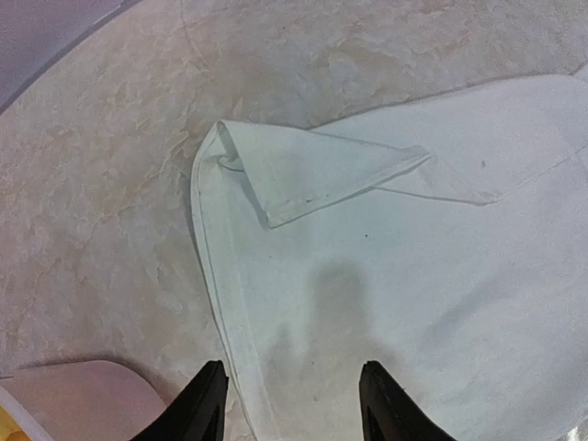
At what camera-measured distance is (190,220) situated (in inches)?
9.76

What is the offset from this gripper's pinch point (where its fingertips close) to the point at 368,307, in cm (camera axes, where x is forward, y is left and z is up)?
(13.5, -5.9, -1.7)

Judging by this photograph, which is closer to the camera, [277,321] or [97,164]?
[277,321]

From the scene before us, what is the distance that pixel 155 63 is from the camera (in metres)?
0.271

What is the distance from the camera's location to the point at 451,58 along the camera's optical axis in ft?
0.804

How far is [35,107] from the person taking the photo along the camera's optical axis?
28.5 cm

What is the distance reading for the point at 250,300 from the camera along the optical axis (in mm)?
236

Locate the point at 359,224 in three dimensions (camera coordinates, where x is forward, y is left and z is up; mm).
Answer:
(235, -52, -7)

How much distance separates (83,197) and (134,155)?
71mm

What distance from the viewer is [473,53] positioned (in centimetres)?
24.4

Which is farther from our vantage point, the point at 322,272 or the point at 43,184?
the point at 43,184

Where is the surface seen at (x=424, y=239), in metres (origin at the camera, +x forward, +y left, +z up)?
(0.229, -0.104, -0.018)

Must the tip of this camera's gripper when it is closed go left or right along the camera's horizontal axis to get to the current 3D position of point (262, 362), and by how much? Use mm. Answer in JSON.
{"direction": "left", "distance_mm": 24}

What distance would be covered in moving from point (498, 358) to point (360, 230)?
0.171 meters

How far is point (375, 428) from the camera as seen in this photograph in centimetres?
7.8

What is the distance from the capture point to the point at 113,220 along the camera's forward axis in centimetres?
25.5

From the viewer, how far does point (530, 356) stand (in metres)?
0.206

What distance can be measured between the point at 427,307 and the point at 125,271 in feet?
0.841

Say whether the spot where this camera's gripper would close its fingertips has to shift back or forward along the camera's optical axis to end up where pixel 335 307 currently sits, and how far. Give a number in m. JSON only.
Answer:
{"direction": "forward", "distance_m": 0.137}

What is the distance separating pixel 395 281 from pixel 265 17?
0.888 ft

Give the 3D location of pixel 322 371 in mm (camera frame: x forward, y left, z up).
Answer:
(224, -25, -122)

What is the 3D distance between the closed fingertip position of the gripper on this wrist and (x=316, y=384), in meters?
0.155

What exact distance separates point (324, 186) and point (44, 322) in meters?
0.323

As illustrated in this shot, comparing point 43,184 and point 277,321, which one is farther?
point 43,184

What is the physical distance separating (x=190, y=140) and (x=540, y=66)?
369 millimetres
